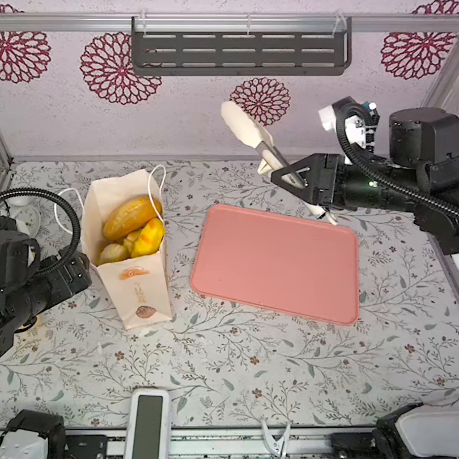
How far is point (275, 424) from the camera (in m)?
0.797
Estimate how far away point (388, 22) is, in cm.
94.6
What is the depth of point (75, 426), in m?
0.804
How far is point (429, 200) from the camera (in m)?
0.413
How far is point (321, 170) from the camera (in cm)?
53.8
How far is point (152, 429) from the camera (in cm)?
74.8
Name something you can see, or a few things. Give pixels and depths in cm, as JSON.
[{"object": "yellow orange striped fake bread", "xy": [152, 235], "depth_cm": 79.5}, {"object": "white digital timer", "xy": [147, 425], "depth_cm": 75.6}, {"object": "small round fake bread", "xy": [113, 252], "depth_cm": 80.7}, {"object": "white plastic clip", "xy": [276, 448], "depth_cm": 75.3}]
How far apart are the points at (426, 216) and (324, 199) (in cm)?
11.6
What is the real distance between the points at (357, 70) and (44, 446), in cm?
104.9
